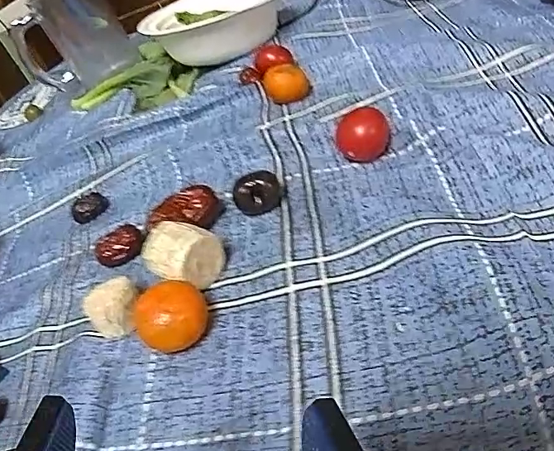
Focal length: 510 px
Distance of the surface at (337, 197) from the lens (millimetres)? Approximately 267 millimetres.
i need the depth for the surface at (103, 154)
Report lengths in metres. Approximately 0.413 metres.
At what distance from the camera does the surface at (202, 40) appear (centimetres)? Approximately 44.3 centimetres.
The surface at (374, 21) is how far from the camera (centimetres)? Approximately 43.3 centimetres.
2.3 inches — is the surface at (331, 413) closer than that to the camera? No.
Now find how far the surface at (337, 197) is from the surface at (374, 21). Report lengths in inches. Approximately 9.7 inches.
